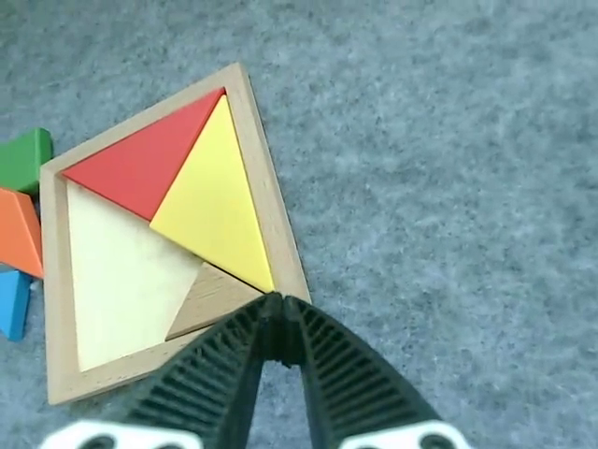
Which sits closer to the camera, the spot at pixel [431, 378] or the tan triangle at pixel [210, 297], in this frame? The spot at pixel [431, 378] is closest.
Need the farther of the spot at pixel [299, 314] and the spot at pixel [56, 378] from the camera. I think the spot at pixel [56, 378].
Any idea how far the tan triangle at pixel [210, 297] is from the spot at pixel [289, 291] in mm? A rough figure will do. Best guess: 32 millimetres.
